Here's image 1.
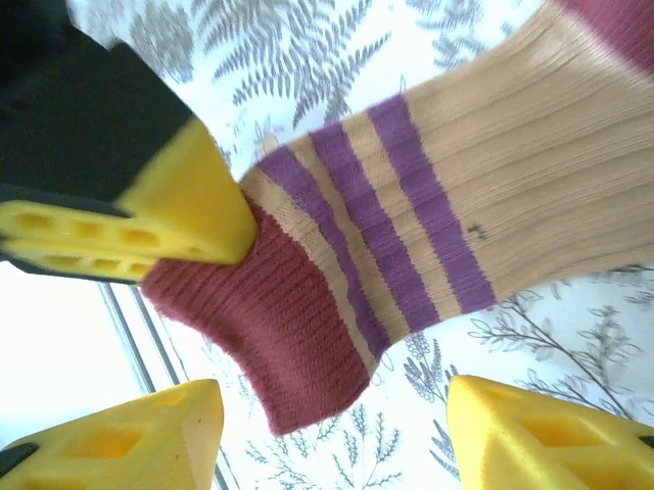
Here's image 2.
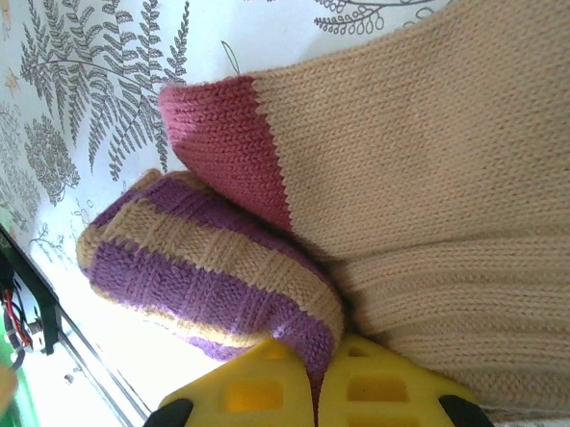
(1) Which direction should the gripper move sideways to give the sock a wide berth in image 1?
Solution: Left
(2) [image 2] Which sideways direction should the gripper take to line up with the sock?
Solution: Left
